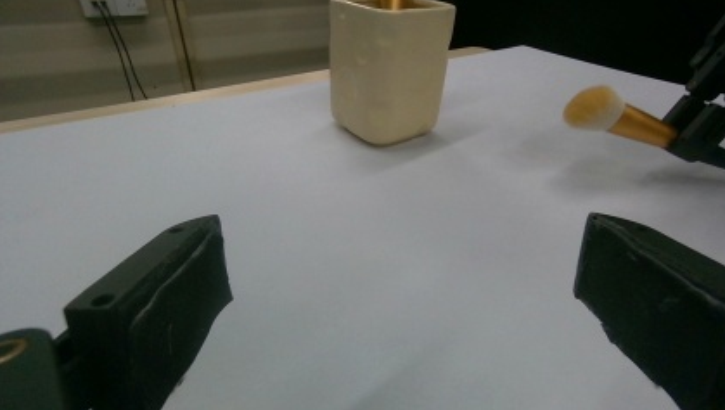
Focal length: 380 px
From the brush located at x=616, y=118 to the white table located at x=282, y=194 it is 24.5 centimetres.
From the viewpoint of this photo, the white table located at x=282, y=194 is 26.2 centimetres away.
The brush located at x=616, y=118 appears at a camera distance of 26.8 centimetres.
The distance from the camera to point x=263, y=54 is 151.2 centimetres.
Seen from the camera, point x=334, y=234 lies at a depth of 23.0 centimetres.
